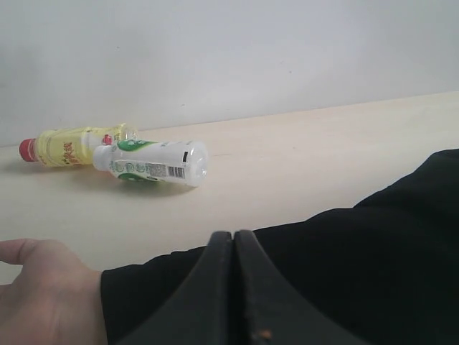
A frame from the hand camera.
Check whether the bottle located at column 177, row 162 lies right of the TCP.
no

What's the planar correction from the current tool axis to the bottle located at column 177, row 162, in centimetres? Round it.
6 left, 8 down

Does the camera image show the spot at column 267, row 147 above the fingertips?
yes

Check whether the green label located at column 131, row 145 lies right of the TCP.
no

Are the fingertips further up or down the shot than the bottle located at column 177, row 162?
down

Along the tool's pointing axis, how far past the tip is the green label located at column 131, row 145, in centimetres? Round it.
36

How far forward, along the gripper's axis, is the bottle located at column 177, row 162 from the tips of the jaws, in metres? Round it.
0.31

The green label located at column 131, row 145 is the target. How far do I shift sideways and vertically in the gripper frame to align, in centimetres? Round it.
13 left, 8 down

